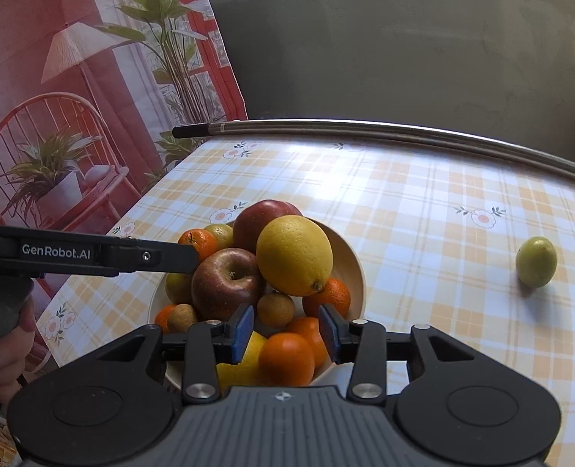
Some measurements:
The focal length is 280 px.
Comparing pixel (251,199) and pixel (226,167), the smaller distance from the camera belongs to pixel (251,199).
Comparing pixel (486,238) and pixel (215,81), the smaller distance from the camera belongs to pixel (486,238).
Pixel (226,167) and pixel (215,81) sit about 59.7 cm from each other.
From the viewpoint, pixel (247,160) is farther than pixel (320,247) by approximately 26.6 cm.
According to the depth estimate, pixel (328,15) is 105.9 cm from the camera.
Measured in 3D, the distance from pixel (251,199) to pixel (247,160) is 11.4 cm.
